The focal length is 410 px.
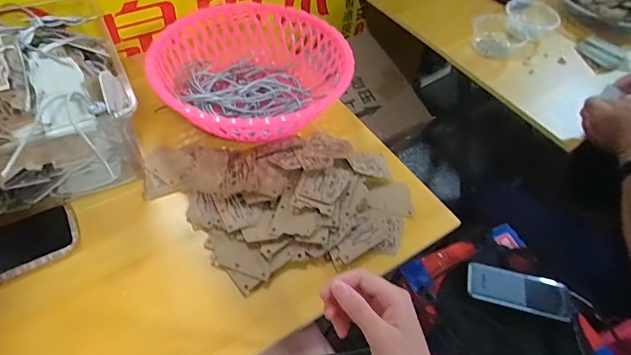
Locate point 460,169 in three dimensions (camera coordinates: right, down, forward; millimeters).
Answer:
(523, -27, 1487)

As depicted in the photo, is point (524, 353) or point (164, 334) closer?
point (164, 334)

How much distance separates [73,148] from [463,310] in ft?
1.76

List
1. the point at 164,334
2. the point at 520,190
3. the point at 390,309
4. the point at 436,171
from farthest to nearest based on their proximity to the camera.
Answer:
the point at 436,171, the point at 520,190, the point at 164,334, the point at 390,309

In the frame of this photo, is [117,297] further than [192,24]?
No

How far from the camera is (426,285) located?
60.0cm

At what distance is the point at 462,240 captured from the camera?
26.05 inches

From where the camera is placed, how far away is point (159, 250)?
53.4 centimetres

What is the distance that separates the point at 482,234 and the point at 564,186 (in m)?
0.67

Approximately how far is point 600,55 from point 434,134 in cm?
59.9

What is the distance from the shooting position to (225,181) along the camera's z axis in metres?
0.60

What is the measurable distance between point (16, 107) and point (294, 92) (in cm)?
38.9

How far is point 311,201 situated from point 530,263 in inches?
13.58

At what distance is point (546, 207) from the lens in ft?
4.03

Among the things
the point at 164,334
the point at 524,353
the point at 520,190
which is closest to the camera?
the point at 164,334

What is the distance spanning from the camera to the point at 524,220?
1294 mm

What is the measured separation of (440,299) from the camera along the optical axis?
562mm

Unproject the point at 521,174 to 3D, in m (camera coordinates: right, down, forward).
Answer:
(0.627, -0.009, 1.259)

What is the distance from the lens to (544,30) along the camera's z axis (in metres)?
1.03

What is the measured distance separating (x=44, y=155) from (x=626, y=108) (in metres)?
0.86

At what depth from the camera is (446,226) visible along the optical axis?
2.049 feet

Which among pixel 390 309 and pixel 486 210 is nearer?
pixel 390 309

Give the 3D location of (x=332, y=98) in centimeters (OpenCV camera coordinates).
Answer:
(2.4, -11.3, 59.1)
